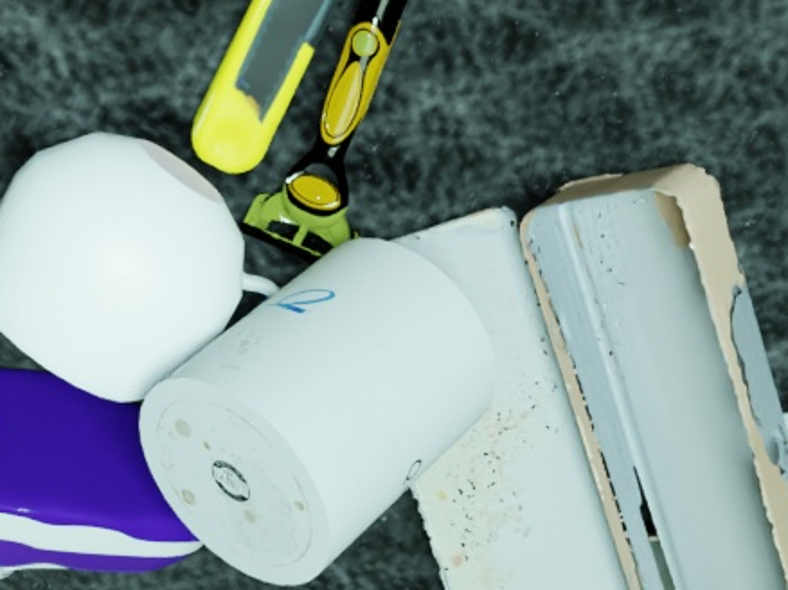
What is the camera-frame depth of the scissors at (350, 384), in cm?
67.1
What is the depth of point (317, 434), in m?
0.550
